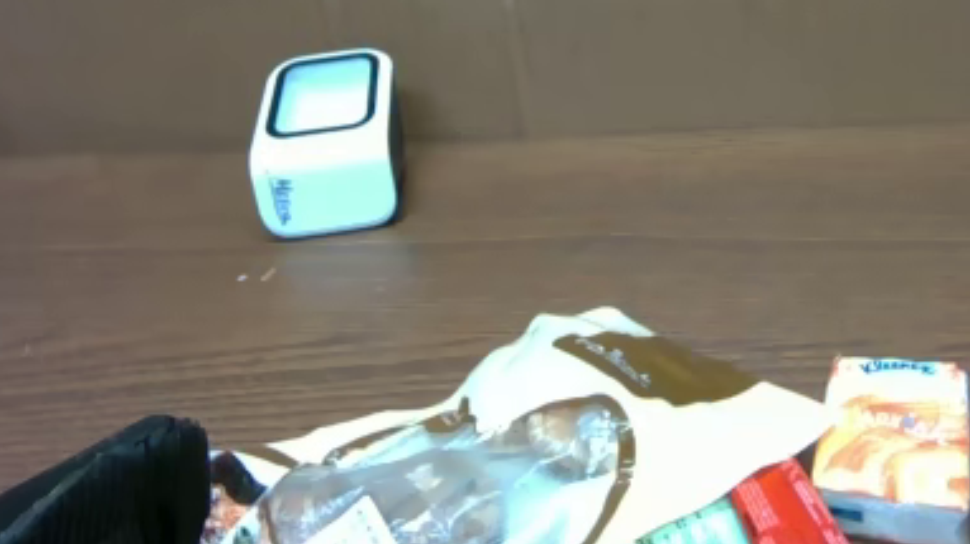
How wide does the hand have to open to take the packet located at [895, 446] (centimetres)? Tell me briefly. The physical width of the packet located at [895, 446] comes out to 5.2 cm.
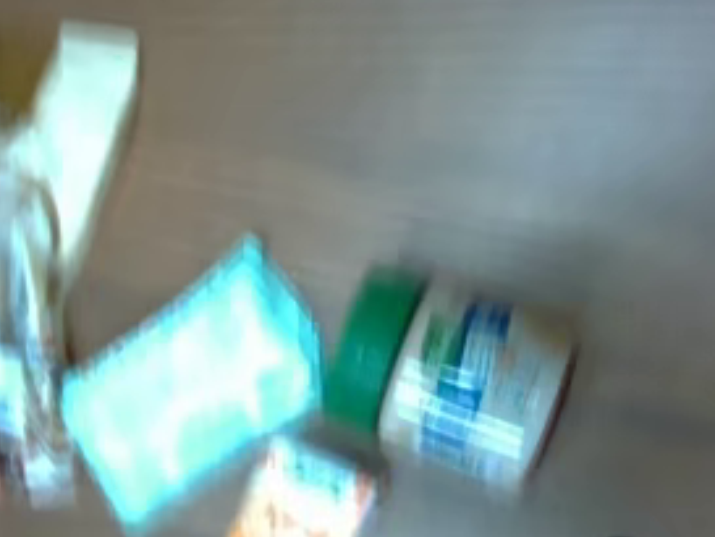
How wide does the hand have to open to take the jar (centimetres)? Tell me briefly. The physical width of the jar comes out to 8.7 cm.
